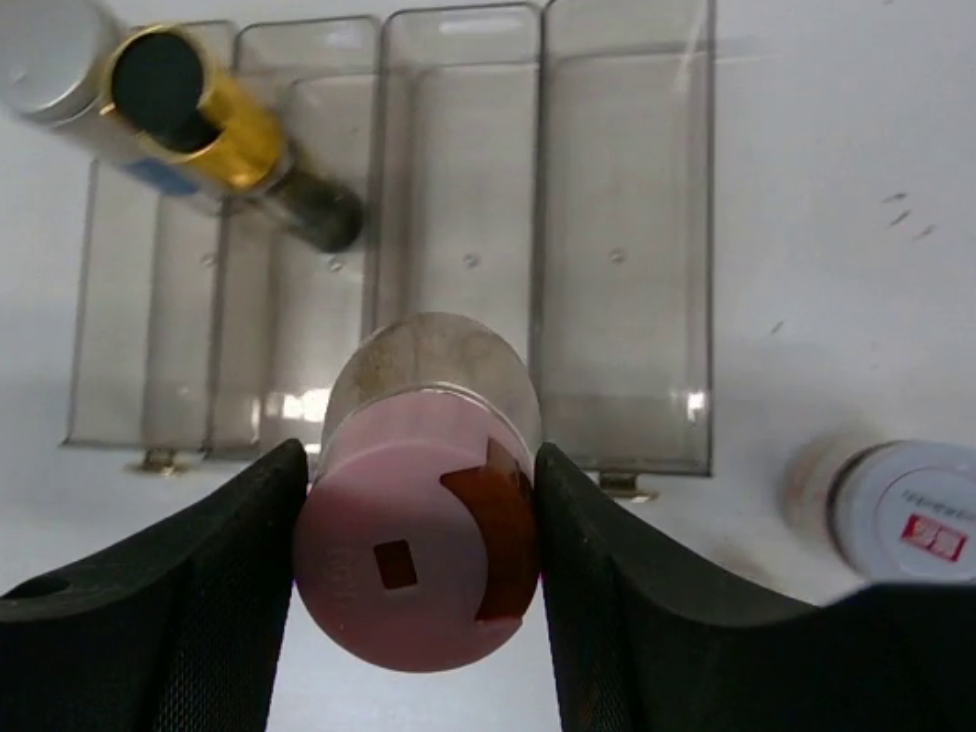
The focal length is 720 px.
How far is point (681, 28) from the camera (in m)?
0.39
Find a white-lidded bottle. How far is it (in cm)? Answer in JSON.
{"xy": [910, 509], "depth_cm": 26.8}
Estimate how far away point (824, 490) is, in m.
0.30
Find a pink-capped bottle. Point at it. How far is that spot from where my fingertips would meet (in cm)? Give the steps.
Where the fingertips would meet: at (419, 457), depth ≈ 14.9 cm
Pink-capped bottle: at (417, 534), depth ≈ 12.3 cm
Forward = object depth - fingertip depth = 12.3 - 14.9 = -2.6 cm
Right of the fingertips ≈ 0.1 cm
Down from the fingertips ≈ 1.0 cm
Distance = sqrt(forward^2 + right^2 + down^2) = sqrt((-2.6)^2 + 0.1^2 + 1.0^2) = 2.8 cm
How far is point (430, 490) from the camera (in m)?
0.12
